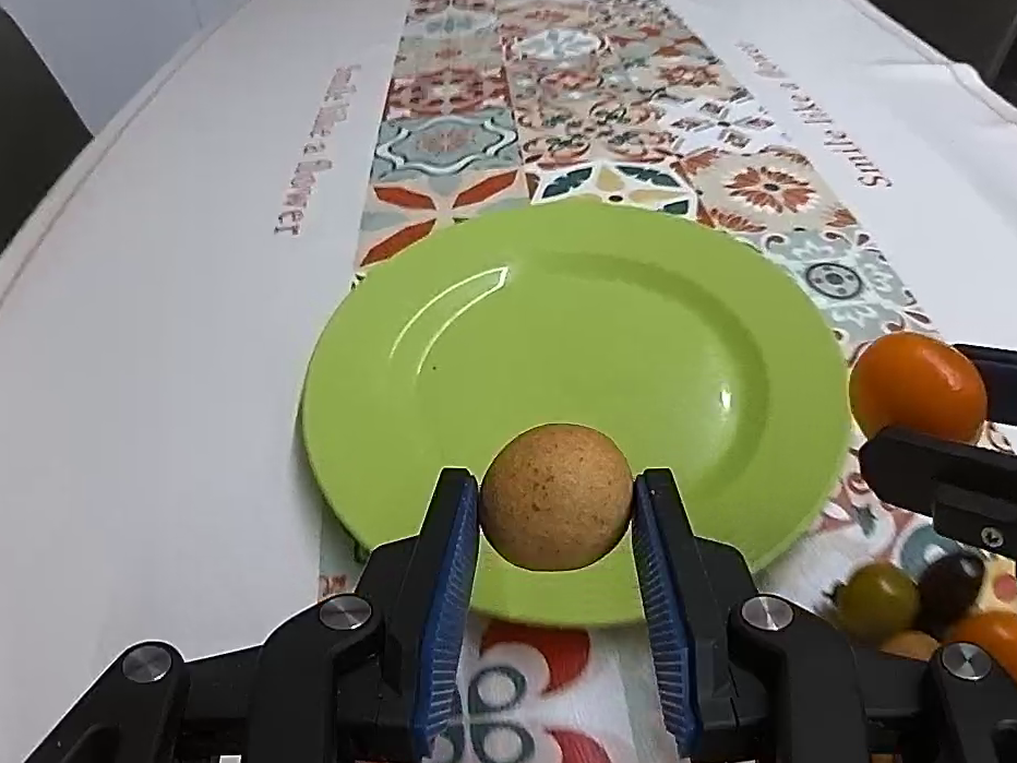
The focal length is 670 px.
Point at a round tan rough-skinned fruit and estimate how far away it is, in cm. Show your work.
Position in the image: (554, 499)
Opposite edges: (480, 498), (631, 498)
Apparent size = 631 - 480 = 151 px
True size: about 2.6 cm
Depth = focal length * true size / apparent size = 670 * 2.6 / 151 = 11.5 cm
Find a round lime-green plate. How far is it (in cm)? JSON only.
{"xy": [672, 341], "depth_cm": 28.9}
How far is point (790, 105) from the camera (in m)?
0.488
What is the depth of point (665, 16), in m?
0.650
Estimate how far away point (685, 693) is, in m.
0.070
